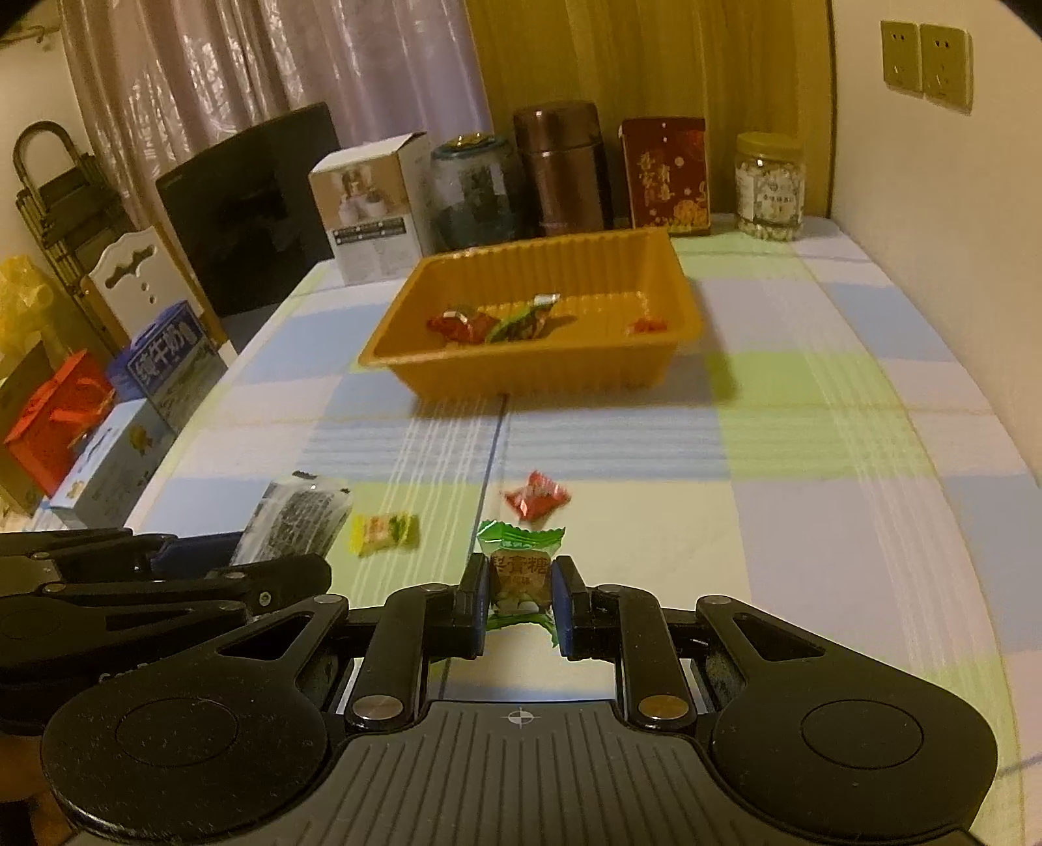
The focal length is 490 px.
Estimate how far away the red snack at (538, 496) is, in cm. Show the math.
Real size ≈ 3.2 cm
Opposite edges: (518, 512), (555, 483)
Size in the image = √((555 − 518)² + (512 − 483)²) = 47 px
Distance from the camera = focal length × real size / size in the image = 490 × 3.2 / 47 = 33.4 cm
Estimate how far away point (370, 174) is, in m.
0.52
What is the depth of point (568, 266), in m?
0.49
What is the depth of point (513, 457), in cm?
36.3
